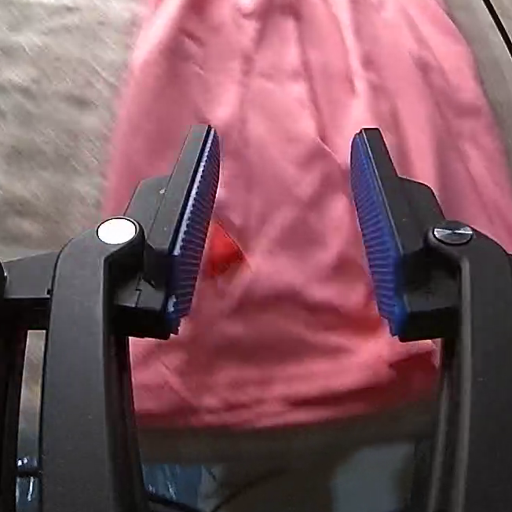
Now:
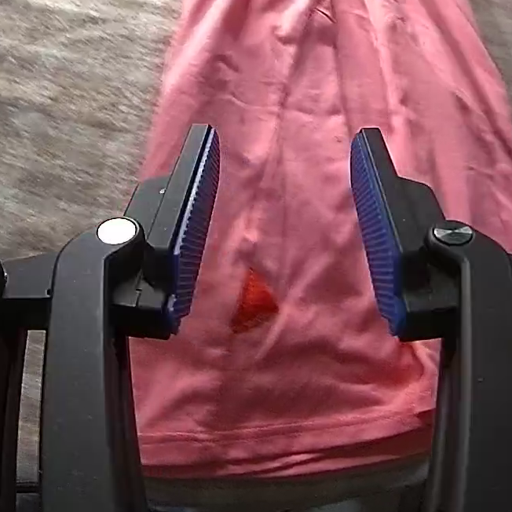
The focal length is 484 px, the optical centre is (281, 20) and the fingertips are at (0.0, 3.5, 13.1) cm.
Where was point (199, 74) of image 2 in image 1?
[167, 50]
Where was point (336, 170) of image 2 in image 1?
[299, 131]
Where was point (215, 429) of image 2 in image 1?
[188, 378]
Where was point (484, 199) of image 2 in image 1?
[449, 153]
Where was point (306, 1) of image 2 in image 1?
out of view
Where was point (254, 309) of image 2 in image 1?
[221, 261]
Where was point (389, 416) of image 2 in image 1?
[361, 366]
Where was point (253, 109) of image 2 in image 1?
[217, 78]
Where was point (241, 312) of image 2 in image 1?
[209, 264]
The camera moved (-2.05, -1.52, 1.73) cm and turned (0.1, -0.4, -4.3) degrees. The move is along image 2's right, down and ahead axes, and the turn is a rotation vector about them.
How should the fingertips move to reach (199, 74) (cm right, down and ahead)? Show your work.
Match in image 1: (167, 50)
Lens distortion: small
With the camera's turn undone = (167, 50) rotated by (-0.1, 0.4, 4.3) degrees = (169, 42)
Disparity in y = 42 − 74 = -32 px
Pixels from centre = 42 − 20 = 22 px
Depth = (focal length × move down − pixels from centre × move ahead) ÷ disparity = (484 × (-1.52) − 22 × 1.73) ÷ (-32) = (-735.68 − 38.06) ÷ (-32) = -773.74 ÷ (-32) = 24.2 cm
Right of the camera = (x − centre x) × depth ÷ focal length = (199 − 281) × 24.2 ÷ 484 = -4.1 cm
Down from the camera = (y − centre y) × depth ÷ focal length = (74 − 20) × 24.2 ÷ 484 = 2.7 cm
Offset = (right, down, depth) − fingertips = (-4.1, 2.7, 24.2) − (0.0, 3.5, 13.1) = (-4.1, -0.8, 11.1) cm
Between the fingers? no
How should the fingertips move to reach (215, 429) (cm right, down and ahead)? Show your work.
Match in image 1: (188, 378)
Lens distortion: too large to triangulate
Depth ≈ 12.7 cm
Right of the camera ≈ -2.4 cm
Down from the camera ≈ 14.9 cm
Offset = (right, down, depth) − fingertips = (-2.4, 14.9, 12.7) − (0.0, 3.5, 13.1) = (-2.4, 11.4, -0.4) cm
Between the fingers? no
